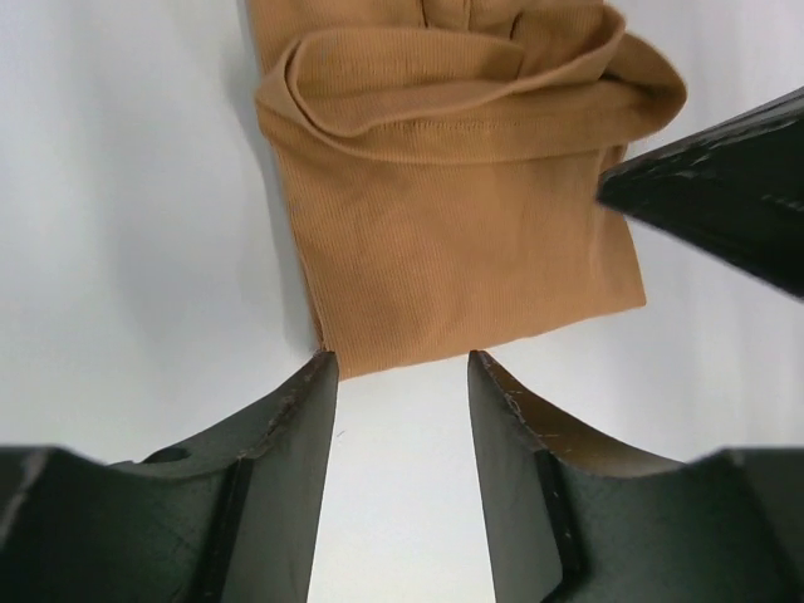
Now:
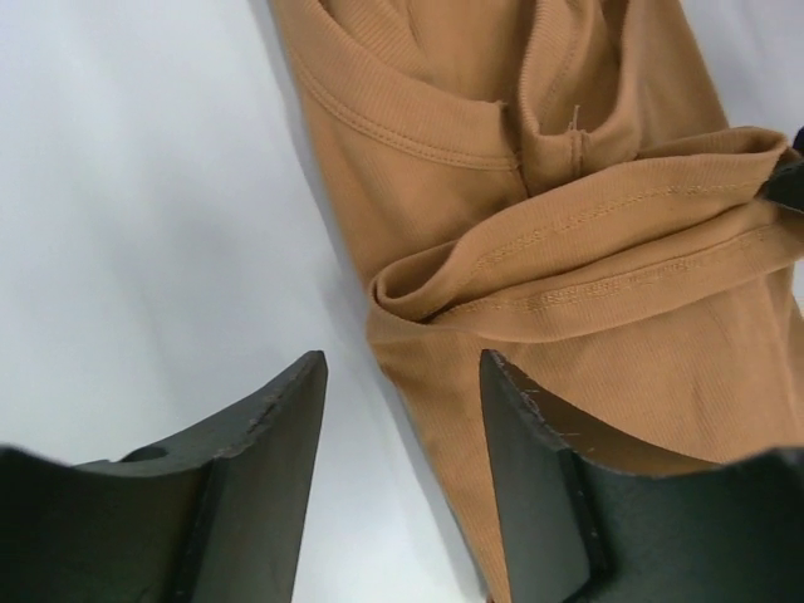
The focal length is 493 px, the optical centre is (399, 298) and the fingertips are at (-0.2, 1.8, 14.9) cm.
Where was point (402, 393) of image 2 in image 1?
[274, 150]
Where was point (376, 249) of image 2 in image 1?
[284, 21]
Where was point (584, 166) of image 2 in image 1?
[474, 6]
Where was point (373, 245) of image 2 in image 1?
[278, 15]
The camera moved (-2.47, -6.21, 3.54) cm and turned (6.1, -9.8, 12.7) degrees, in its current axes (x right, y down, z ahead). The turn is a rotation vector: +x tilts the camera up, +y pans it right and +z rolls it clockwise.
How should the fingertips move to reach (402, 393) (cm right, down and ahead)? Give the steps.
Same point in image 1: (274, 150)
Lens distortion: small
Without the rotation = (274, 150) rotated by (-6.1, 9.8, -12.7) degrees = (340, 229)
Disparity in y = 229 - 393 = -164 px
Pixels from centre = 229 - 298 = -69 px
Depth = (focal length * move down - pixels from centre * move ahead) / disparity = (493 * (-6.21) - (-69) * 3.54) / (-164) = (-3061.53 - (-244.26)) / (-164) = -2817.27 / (-164) = 17.2 cm
Right of the camera = (x - centre x) * depth / focal length = (402 - 399) * 17.2 / 493 = 0.1 cm
Down from the camera = (y - centre y) * depth / focal length = (393 - 298) * 17.2 / 493 = 3.3 cm
From the fingertips = (right, down, depth) - fingertips = (0.1, 3.3, 17.2) - (-0.2, 1.8, 14.9) = (0.3, 1.5, 2.3) cm
Between the fingers? no
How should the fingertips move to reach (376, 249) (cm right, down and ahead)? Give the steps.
Same point in image 1: (284, 21)
Lens distortion: small
Without the rotation = (284, 21) rotated by (-6.1, 9.8, -12.7) degrees = (326, 114)
Disparity in y = 114 - 249 = -135 px
Pixels from centre = 114 - 298 = -184 px
Depth = (focal length * move down - pixels from centre * move ahead) / disparity = (493 * (-6.21) - (-184) * 3.54) / (-135) = (-3061.53 - (-651.36)) / (-135) = -2410.17 / (-135) = 17.9 cm
Right of the camera = (x - centre x) * depth / focal length = (376 - 399) * 17.9 / 493 = -0.8 cm
Down from the camera = (y - centre y) * depth / focal length = (249 - 298) * 17.9 / 493 = -1.8 cm
From the fingertips = (right, down, depth) - fingertips = (-0.8, -1.8, 17.9) - (-0.2, 1.8, 14.9) = (-0.6, -3.6, 3.0) cm
Between the fingers? no
